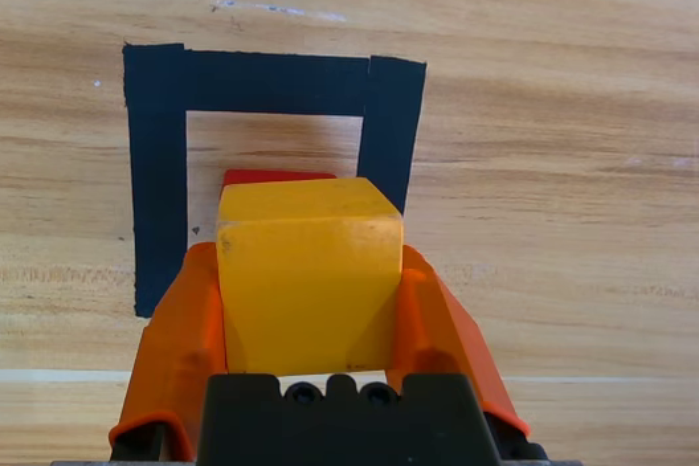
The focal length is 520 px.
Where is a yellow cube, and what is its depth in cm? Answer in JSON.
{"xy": [310, 250], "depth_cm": 11.3}
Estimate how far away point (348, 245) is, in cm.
11.3
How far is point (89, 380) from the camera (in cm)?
21.8
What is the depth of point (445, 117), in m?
0.185
